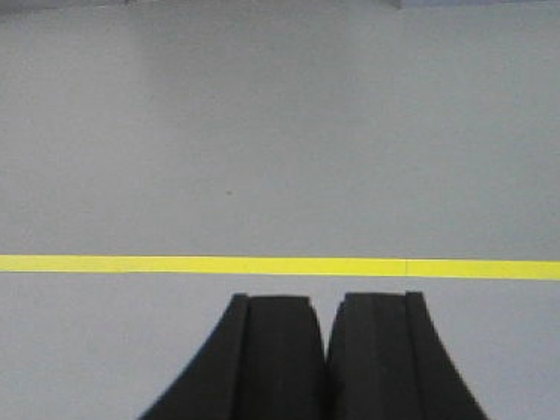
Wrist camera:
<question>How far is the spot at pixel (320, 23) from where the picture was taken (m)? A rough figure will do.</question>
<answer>Depth: 2.63 metres.</answer>
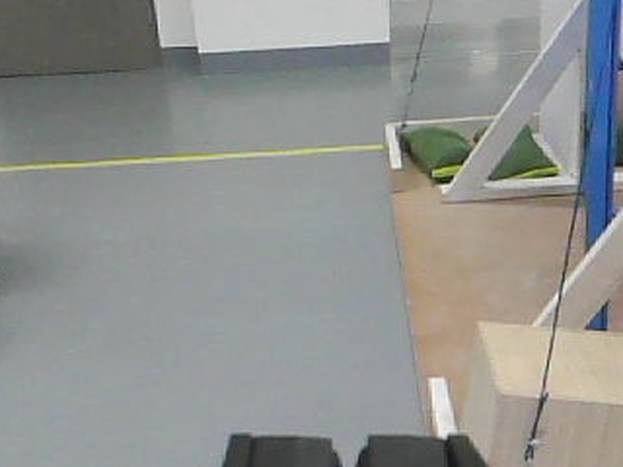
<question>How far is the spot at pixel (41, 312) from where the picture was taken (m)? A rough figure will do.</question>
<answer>Depth: 2.46 metres.</answer>
